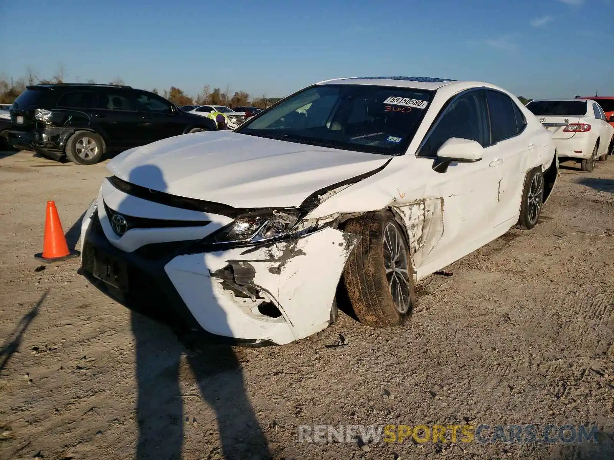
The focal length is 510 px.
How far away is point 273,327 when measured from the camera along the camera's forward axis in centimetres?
263

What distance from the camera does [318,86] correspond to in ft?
15.4

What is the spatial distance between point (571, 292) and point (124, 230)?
3.48m

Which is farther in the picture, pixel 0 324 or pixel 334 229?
pixel 0 324

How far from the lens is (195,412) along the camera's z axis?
249 centimetres

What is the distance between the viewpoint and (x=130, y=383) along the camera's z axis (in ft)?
8.89

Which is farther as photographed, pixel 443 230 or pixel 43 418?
pixel 443 230

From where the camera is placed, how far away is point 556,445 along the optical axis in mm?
2346

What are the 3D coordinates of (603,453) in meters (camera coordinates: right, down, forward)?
(1.33, 1.01, 2.29)

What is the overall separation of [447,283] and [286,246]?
2148 mm

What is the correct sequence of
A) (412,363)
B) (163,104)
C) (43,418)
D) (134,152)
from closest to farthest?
(43,418), (412,363), (134,152), (163,104)

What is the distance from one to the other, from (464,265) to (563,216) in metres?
2.83

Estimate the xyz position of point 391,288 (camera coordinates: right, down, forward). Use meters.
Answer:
(0.54, 0.38, 3.28)

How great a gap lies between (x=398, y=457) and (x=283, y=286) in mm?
949

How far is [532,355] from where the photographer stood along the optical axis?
314 centimetres

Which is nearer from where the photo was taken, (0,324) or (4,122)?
(0,324)

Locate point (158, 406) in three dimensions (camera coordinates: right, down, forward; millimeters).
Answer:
(-737, 877, 2531)

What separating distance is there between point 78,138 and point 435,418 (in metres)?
10.1

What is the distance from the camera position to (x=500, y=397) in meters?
2.71

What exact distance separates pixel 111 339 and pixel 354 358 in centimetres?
150

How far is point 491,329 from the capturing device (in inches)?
137

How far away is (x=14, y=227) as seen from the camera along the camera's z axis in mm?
5578

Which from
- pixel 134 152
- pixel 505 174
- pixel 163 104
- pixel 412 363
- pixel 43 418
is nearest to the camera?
pixel 43 418
